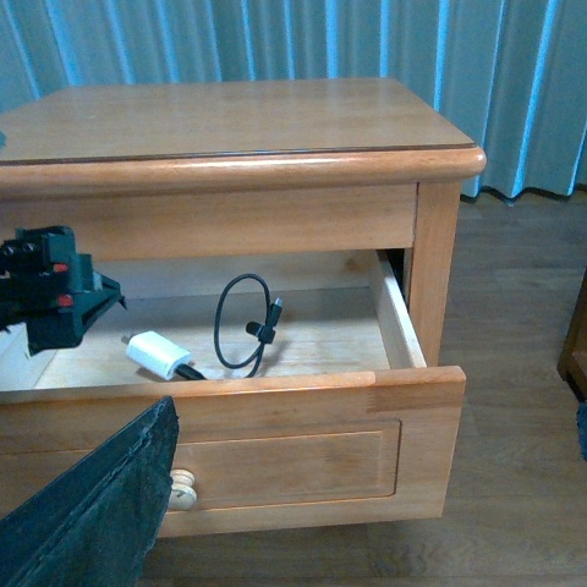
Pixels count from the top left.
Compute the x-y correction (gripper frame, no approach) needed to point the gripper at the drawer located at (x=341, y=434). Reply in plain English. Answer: Jog 0.1 cm left and 16.3 cm down.
